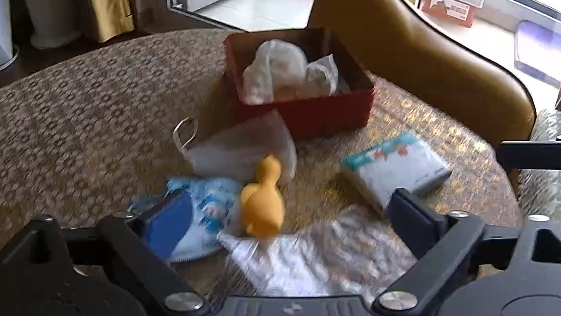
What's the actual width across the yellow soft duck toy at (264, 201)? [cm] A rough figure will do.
4 cm.
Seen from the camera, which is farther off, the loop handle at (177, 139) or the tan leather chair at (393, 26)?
The tan leather chair.
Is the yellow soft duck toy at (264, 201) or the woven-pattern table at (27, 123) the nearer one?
The yellow soft duck toy.
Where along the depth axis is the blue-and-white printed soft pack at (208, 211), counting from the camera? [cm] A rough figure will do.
36 cm.
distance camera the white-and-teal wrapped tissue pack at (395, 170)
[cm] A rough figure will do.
41 cm.
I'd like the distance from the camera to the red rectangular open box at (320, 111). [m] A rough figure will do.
0.46 m.
